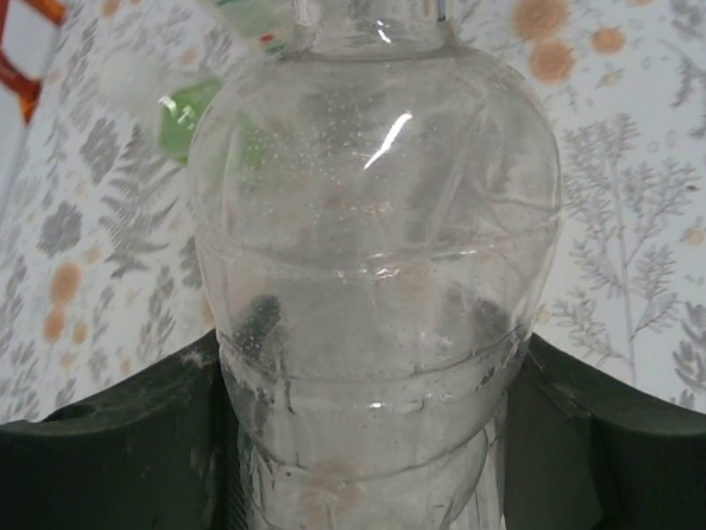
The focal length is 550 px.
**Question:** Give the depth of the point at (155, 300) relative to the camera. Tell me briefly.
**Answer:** The depth is 48.3 centimetres.

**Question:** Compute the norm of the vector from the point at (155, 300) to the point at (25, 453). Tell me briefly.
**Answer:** About 45.9 centimetres.

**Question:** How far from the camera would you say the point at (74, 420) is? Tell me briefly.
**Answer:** Estimated at 7.1 centimetres.

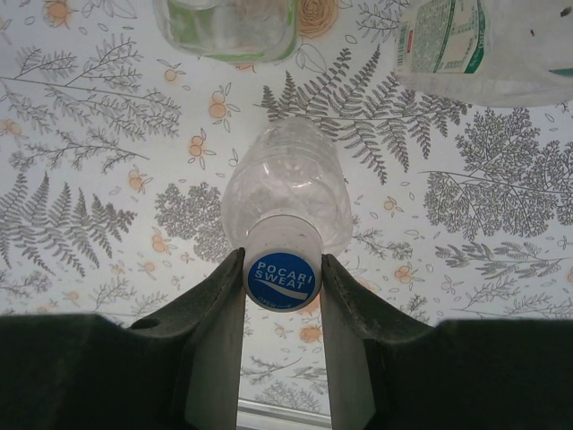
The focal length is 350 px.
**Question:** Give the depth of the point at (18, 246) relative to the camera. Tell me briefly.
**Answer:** The depth is 32.6 centimetres.

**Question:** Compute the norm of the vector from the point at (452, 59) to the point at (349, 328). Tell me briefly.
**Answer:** About 14.5 centimetres.

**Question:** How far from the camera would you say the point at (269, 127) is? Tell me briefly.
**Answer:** Estimated at 27.3 centimetres.

